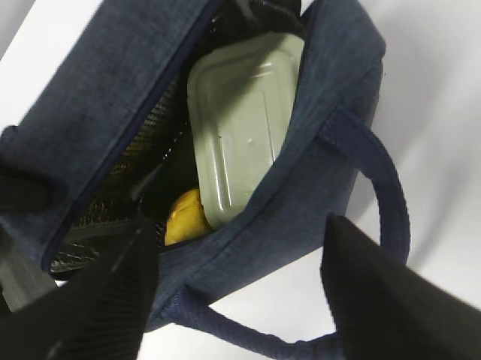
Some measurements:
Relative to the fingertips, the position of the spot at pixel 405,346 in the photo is lower.
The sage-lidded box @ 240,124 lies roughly 15.8 cm from the fingertips.
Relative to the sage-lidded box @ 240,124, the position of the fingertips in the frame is lower.
